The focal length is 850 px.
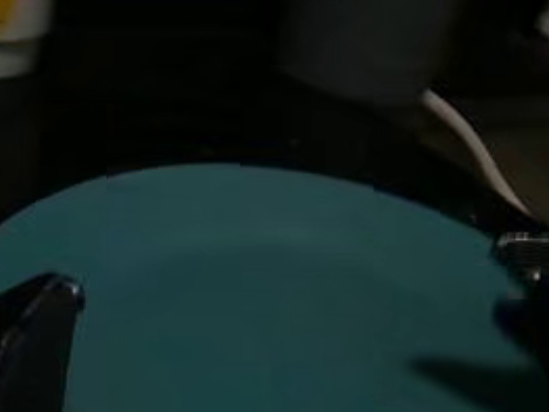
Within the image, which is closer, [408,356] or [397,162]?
[408,356]

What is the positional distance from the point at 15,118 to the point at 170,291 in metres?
0.18

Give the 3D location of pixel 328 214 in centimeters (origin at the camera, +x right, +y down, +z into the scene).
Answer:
(2.1, 0.3, 32.8)

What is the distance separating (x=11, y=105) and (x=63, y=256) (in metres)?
0.18

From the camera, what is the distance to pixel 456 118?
1.897 feet

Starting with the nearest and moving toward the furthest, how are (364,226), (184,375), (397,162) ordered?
(184,375)
(364,226)
(397,162)

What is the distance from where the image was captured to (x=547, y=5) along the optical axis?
0.69 m

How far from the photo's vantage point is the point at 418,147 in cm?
49.2

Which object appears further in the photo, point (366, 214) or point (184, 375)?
point (366, 214)

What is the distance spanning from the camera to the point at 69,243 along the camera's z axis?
0.904ft

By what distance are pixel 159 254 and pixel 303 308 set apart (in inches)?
2.08

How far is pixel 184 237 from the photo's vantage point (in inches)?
11.94

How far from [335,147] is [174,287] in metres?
0.21

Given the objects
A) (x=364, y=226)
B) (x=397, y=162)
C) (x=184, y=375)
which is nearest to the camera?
(x=184, y=375)

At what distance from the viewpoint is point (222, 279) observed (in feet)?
0.97

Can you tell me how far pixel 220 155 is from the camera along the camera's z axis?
433 mm

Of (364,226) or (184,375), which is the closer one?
(184,375)

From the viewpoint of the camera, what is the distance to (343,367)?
0.882ft

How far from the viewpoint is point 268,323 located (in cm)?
28.2

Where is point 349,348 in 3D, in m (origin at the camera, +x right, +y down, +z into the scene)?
(0.024, 0.046, 0.278)

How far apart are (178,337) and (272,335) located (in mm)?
31

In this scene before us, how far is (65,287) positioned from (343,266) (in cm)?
21.7

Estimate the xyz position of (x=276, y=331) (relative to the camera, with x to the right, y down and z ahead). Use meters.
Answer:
(0.000, 0.041, 0.279)
